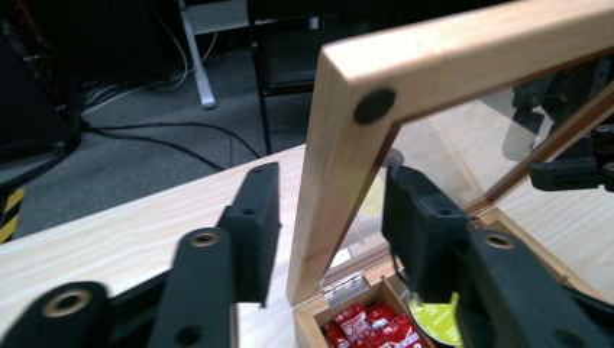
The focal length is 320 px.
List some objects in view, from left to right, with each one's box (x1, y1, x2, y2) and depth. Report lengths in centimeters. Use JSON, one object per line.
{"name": "red candy", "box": [335, 303, 372, 342], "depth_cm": 26.0}
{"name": "red candy", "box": [366, 303, 395, 331], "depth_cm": 25.7}

